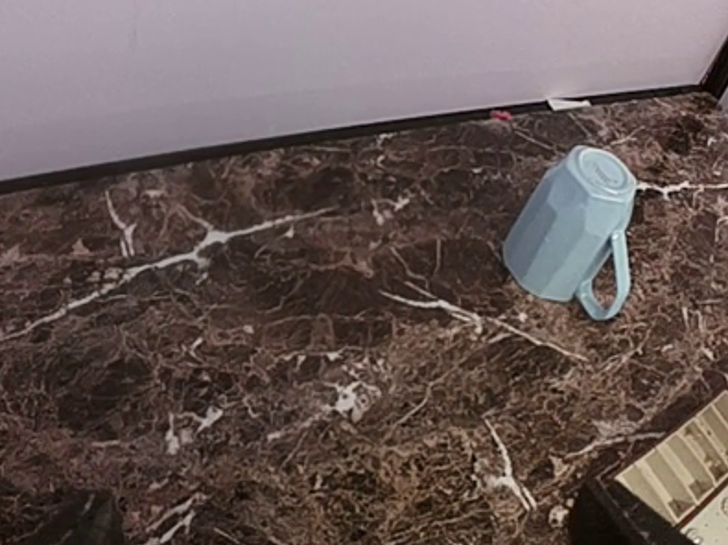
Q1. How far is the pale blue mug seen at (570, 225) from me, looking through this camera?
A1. about 0.442 meters

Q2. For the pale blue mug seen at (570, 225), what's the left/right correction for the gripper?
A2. 0.167 meters right

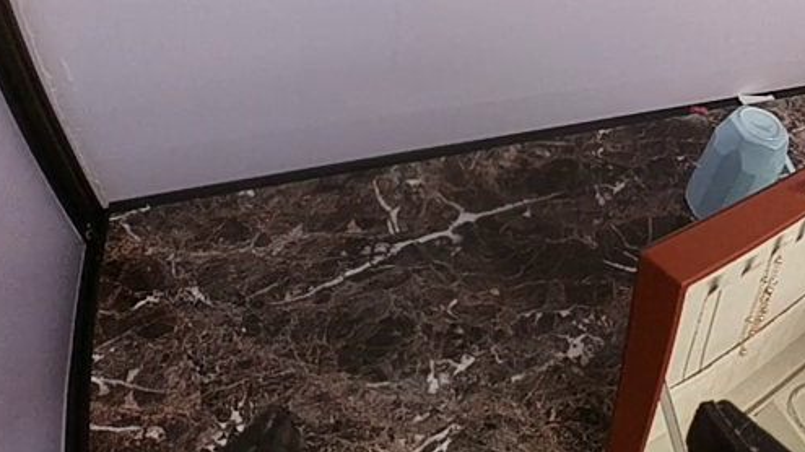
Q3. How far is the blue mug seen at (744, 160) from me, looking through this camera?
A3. about 0.466 meters

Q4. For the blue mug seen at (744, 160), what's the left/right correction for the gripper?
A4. 0.228 meters right

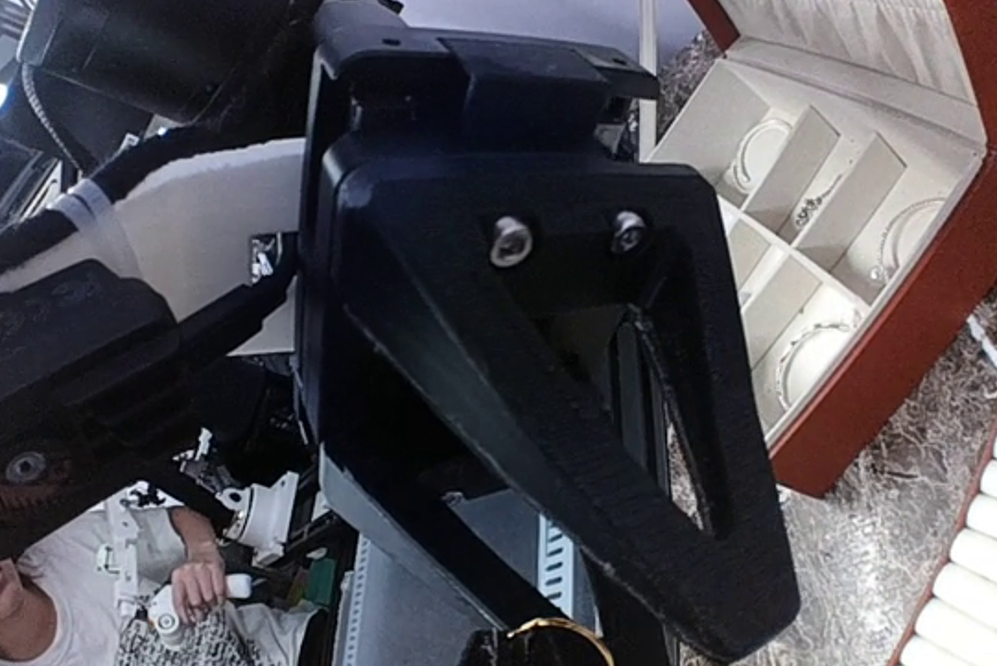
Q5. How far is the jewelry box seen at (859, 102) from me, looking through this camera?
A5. about 0.265 meters

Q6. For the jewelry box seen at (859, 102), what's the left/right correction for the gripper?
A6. 0.173 meters right

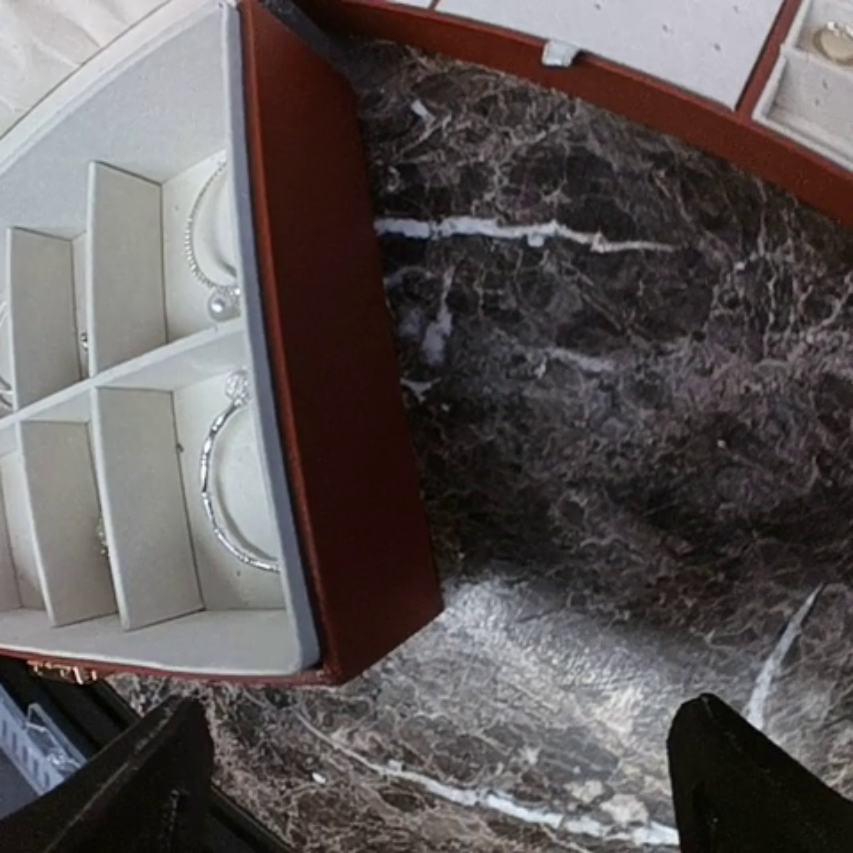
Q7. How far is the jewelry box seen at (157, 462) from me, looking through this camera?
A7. about 0.189 meters

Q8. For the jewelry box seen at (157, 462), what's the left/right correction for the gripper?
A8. 0.095 meters left

